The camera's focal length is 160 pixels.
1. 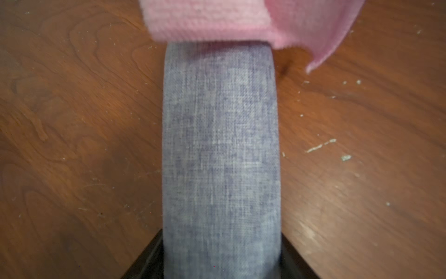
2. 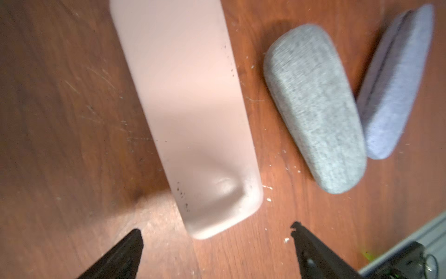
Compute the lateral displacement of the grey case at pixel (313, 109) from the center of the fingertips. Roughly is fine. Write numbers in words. right: eight centimetres
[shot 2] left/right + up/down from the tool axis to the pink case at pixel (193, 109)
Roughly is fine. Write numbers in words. left: two centimetres, then up: six centimetres
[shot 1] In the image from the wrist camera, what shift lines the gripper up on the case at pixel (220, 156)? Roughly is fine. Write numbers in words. right: zero centimetres, then up: five centimetres
